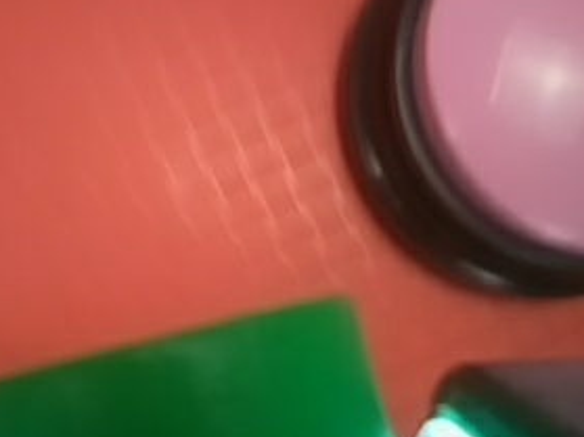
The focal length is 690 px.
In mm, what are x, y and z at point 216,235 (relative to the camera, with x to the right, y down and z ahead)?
(-17, 4, 155)

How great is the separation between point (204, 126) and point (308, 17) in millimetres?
35

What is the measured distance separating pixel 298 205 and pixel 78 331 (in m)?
0.057

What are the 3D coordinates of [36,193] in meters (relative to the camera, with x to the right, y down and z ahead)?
(-0.057, -0.006, 0.150)

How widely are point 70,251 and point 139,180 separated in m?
0.022

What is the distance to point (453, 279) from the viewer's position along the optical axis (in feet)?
0.524

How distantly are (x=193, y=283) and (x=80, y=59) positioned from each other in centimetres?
5.7

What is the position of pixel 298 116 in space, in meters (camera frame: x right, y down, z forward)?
(0.002, -0.023, 0.160)

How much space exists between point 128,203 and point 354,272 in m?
0.053

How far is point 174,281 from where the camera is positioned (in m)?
0.153

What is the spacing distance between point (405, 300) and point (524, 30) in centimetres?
6.3

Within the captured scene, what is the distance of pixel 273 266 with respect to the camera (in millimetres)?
156

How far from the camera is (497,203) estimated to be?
13.3cm

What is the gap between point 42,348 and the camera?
5.81 inches

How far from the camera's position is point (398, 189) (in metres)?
0.151

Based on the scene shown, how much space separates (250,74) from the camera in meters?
0.159

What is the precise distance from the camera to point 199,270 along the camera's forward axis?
0.154 metres

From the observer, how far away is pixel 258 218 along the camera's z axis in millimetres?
156
